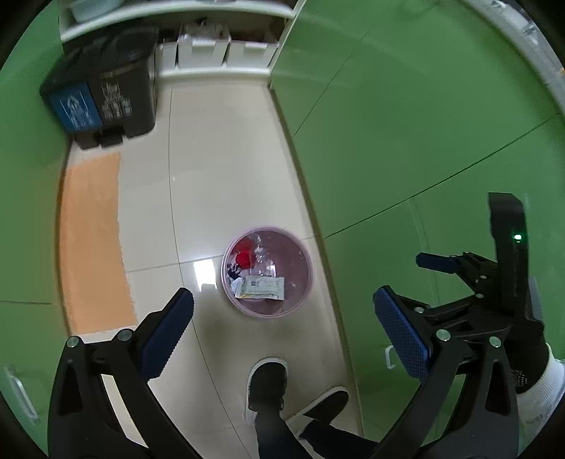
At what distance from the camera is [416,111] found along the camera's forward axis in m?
0.31

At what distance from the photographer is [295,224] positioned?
0.76 meters

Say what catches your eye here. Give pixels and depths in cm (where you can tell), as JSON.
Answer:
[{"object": "orange mat", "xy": [92, 243]}, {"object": "pale green snack wrapper", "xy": [262, 288], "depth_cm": 61.1}, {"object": "round pink bin", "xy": [306, 262], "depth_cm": 51.9}]

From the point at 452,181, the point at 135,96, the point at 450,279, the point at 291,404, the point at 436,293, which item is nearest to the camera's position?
the point at 452,181

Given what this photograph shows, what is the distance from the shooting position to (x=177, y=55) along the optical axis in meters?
0.61

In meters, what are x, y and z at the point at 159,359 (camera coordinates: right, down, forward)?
(-0.051, 0.055, 0.067)

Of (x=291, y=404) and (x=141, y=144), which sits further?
(x=141, y=144)

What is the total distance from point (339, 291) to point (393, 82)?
60.5cm

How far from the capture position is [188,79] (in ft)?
2.40

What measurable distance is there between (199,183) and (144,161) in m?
0.23

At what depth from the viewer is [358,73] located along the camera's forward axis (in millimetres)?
405

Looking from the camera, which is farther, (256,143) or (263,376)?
(256,143)

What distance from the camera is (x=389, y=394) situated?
451mm

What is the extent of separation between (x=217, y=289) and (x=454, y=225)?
620 millimetres

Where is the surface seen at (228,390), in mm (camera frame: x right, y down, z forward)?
(-169, 510, 531)

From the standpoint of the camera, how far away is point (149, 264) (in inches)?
22.12

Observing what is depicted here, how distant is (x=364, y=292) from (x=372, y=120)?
1.448ft

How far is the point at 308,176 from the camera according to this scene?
72.4 centimetres
